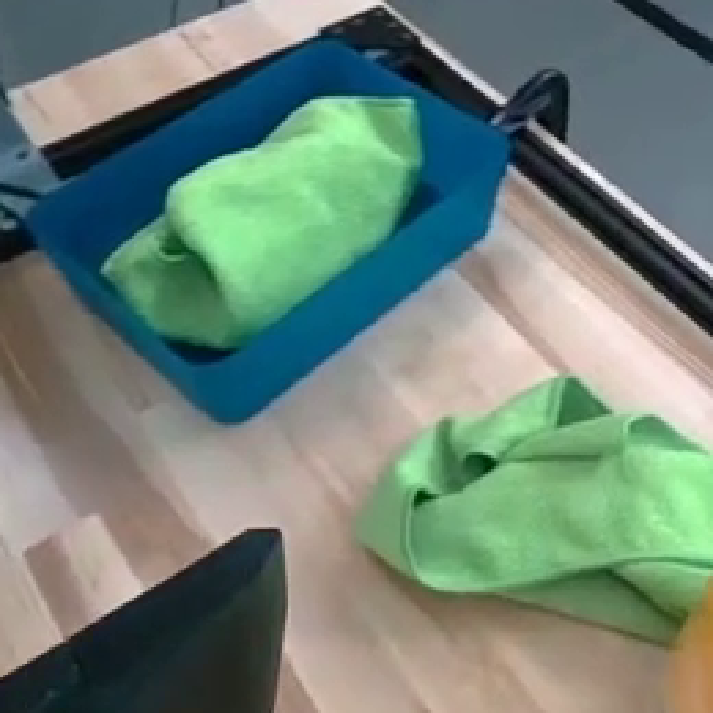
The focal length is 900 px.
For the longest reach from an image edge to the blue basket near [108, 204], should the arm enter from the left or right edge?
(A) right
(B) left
A
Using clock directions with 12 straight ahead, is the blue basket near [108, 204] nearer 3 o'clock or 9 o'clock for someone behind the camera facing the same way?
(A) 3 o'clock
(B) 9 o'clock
B
